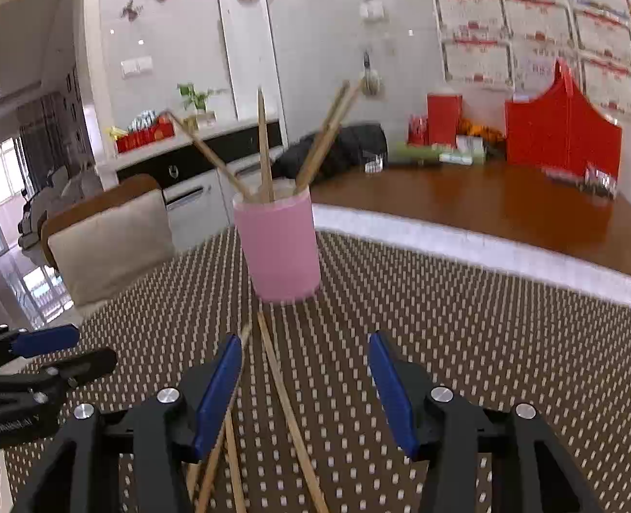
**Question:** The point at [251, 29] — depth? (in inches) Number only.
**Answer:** 48.5

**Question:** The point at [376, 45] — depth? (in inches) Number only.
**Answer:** 39.1

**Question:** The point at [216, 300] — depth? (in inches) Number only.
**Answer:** 13.2

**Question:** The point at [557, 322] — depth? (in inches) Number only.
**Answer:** 8.8

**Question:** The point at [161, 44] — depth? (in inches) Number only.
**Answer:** 42.5

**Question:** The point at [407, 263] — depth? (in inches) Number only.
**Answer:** 13.9

